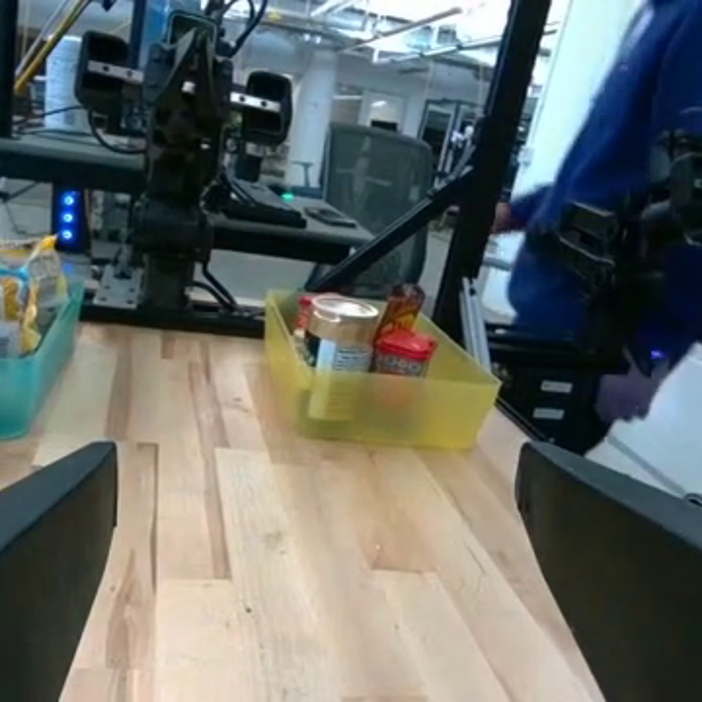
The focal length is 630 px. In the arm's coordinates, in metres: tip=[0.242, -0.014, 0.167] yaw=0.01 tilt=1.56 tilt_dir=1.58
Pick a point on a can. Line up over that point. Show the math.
Can: at (342, 330)
Going straight down, the gripper lands: below the image
Offset right in the image ≈ 0.065 m
Offset up in the image ≈ 0.395 m
Image right, in the arm's axes = (cos(yaw), sin(yaw)) = (cos(0.01), sin(0.01)) = (1.000, 0.010)
Image up, in the arm's axes = (-sin(yaw), cos(yaw)) = (-0.010, 1.000)
Move = offset right · image right + offset up · image up = 0.065 · (1.000, 0.010) + 0.395 · (-0.010, 1.000) = (0.061, 0.396) m
New position = tip + move = (0.242, -0.014) + (0.061, 0.396) = (0.303, 0.382) m
Length of the move = √(0.061² + 0.396²) = 0.401 m
Lined up before moving (within 0.02 m)? 0.401 ≥ 0.02, so no
